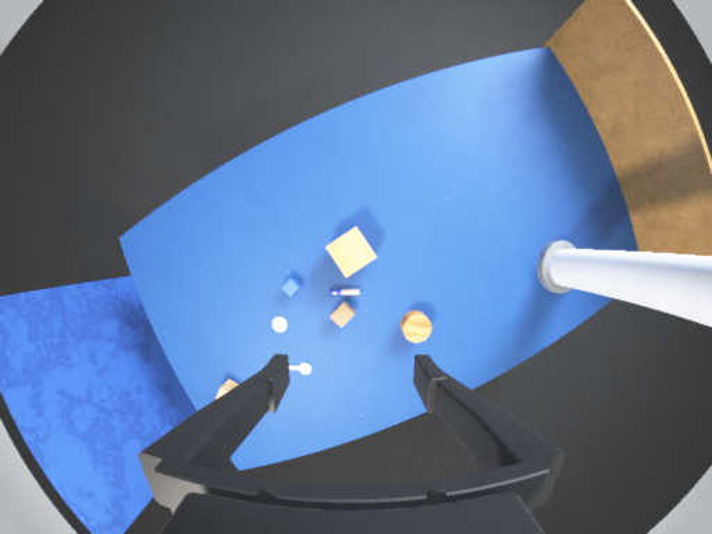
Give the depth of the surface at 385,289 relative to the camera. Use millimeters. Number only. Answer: 452
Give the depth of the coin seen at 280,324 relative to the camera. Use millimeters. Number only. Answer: 457
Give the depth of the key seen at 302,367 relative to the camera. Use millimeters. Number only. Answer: 460
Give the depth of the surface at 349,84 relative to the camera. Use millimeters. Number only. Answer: 1104
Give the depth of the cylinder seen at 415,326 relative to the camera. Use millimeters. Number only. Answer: 425
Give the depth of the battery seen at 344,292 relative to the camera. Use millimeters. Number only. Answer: 443
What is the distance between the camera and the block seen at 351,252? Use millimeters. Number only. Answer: 400
